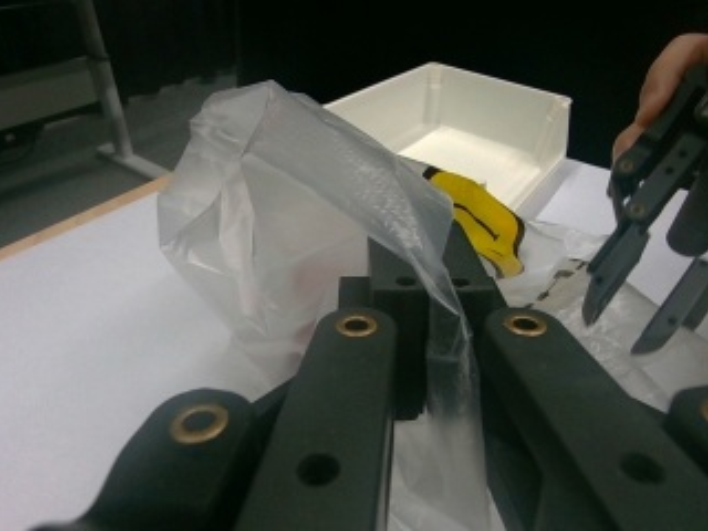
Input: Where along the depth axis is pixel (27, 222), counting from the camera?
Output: 156.9 centimetres
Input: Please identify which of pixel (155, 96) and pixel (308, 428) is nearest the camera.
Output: pixel (308, 428)
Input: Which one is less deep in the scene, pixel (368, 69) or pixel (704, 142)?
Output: pixel (704, 142)
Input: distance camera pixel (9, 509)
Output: 25.1 centimetres
